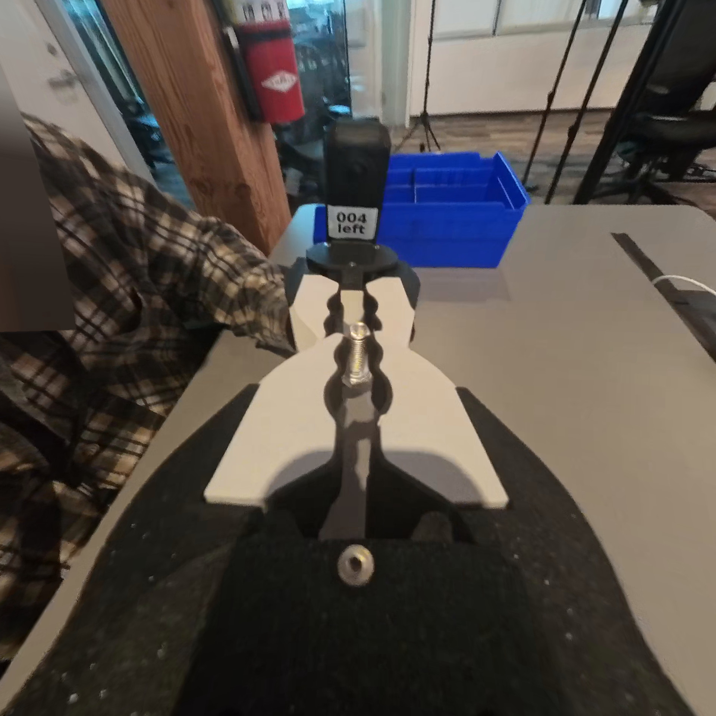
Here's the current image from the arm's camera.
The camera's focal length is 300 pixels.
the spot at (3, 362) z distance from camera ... 0.226 m.
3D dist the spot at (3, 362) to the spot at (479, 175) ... 0.661 m.
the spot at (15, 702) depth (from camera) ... 0.039 m.
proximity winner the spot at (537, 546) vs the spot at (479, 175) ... The spot at (537, 546).
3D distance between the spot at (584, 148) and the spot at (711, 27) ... 1.426 m.
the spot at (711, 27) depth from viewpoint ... 1.620 m.
